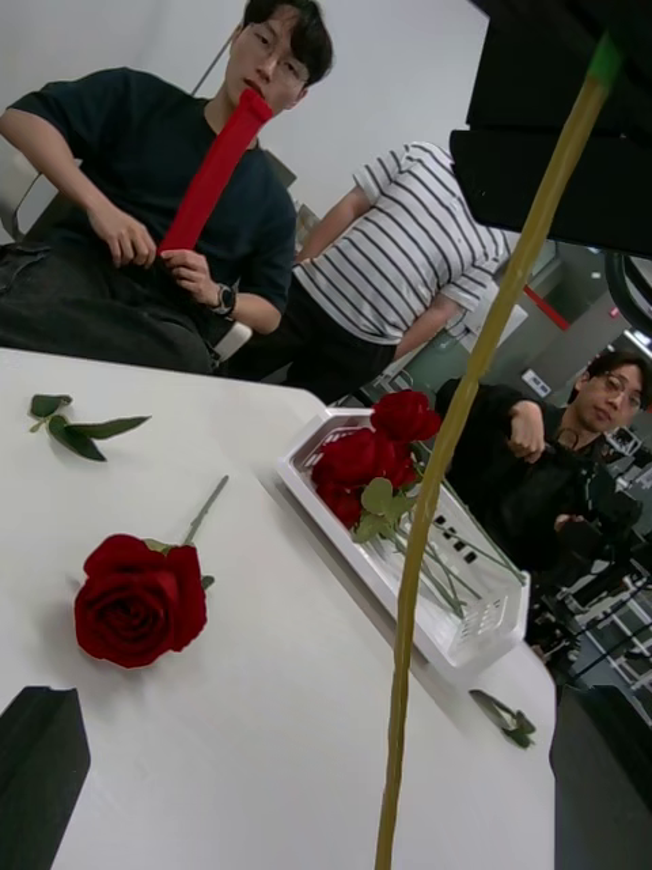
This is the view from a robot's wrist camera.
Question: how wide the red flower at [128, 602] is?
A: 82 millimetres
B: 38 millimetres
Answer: A: 82 millimetres

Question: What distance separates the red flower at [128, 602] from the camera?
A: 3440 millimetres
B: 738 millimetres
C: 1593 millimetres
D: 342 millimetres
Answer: D: 342 millimetres

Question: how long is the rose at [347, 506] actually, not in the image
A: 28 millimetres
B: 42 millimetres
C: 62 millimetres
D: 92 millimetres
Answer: C: 62 millimetres

